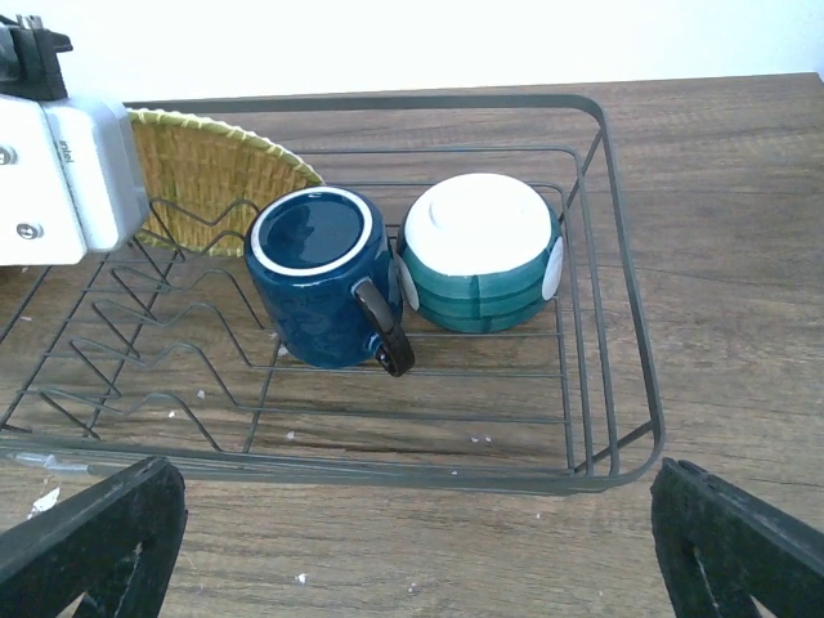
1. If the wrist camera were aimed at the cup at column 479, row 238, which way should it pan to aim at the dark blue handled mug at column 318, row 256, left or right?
Left
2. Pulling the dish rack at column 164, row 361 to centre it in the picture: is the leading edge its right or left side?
Right
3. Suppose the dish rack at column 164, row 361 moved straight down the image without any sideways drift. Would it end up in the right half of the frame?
No
